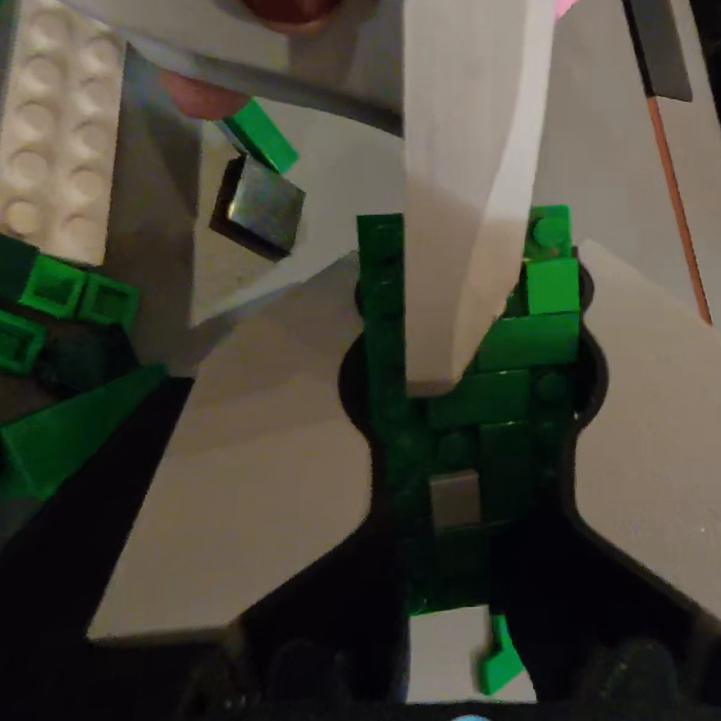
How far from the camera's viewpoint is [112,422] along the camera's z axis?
0.108 meters

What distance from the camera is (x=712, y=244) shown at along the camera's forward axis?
39.4 centimetres

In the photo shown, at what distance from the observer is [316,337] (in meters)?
0.103

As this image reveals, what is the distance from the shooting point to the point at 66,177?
0.112 meters

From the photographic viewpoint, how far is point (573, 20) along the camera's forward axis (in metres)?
0.277

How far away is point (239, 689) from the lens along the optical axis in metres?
0.072

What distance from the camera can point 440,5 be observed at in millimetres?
61

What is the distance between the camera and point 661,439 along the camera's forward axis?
0.078 metres
